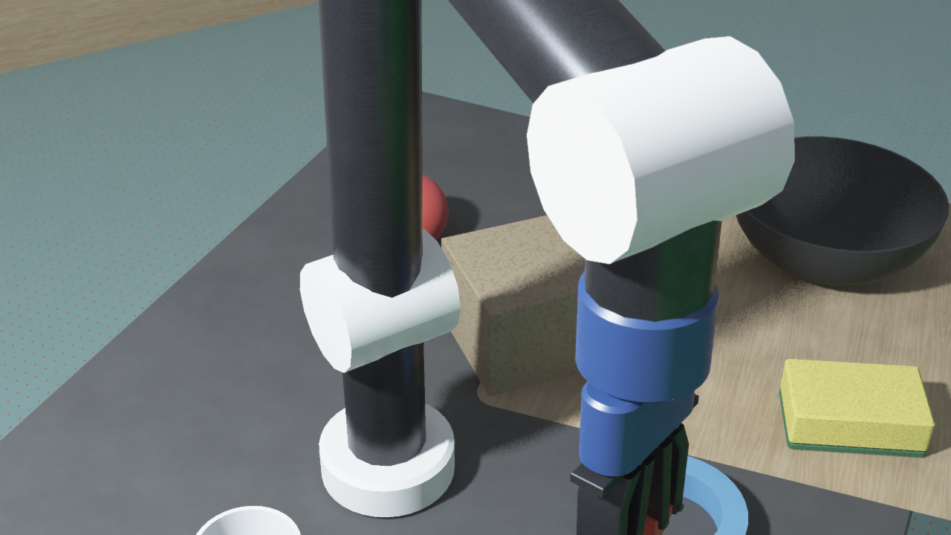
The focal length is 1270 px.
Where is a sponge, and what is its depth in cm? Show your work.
Location: (855, 408)
Edge pixels: (781, 403), (931, 412)
Size in the image = sqrt((931 - 781)^2 + (412 - 403)^2) = 150 px
True size: about 11.3 cm
Distance from the camera = focal length * true size / size in the image = 1270 * 11.3 / 150 = 95.7 cm
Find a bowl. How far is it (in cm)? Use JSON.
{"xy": [848, 213], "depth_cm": 123.5}
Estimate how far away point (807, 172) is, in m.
1.245
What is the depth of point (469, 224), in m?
1.241
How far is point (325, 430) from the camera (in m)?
0.959
